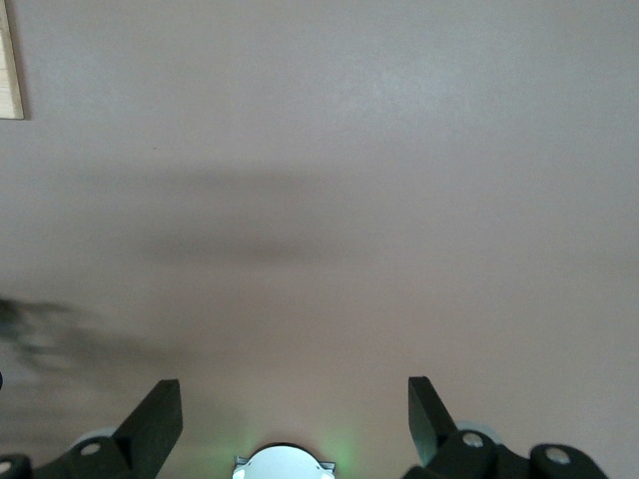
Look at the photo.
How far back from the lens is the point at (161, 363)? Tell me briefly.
The point at (161, 363) lies at roughly 26.1 in from the camera.
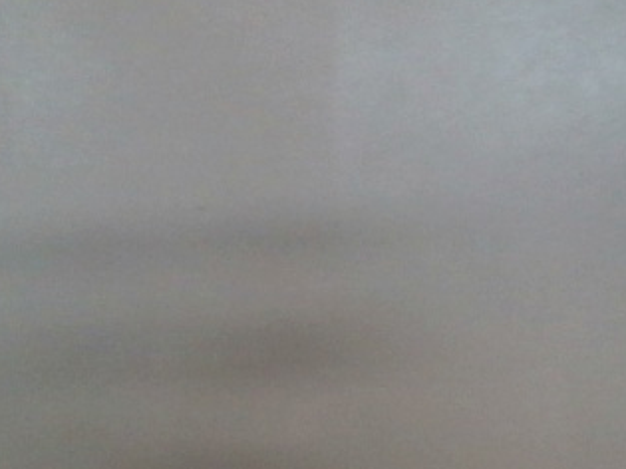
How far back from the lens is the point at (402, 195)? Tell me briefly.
The point at (402, 195) lies at roughly 24.1 in from the camera.
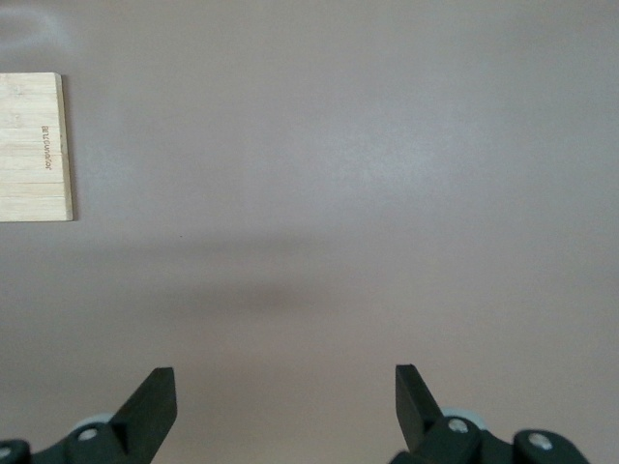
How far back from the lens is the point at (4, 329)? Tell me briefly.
The point at (4, 329) lies at roughly 26.1 in from the camera.
